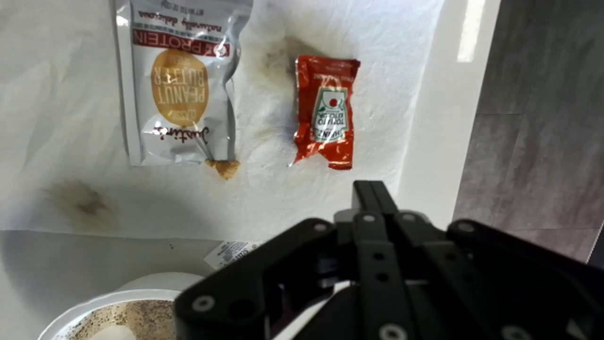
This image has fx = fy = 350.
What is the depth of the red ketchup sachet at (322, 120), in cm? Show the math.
Physical size ≈ 5.8 cm
Endpoints: (320, 155), (327, 57)
Size in pixels = √((327 - 320)² + (155 - 57)²) = 98 px
Distance = focal length × physical size / size in pixels = 350 × 5.8 / 98 = 20.7 cm
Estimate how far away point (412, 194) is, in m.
0.245
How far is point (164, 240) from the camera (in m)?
0.244
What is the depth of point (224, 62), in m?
0.190
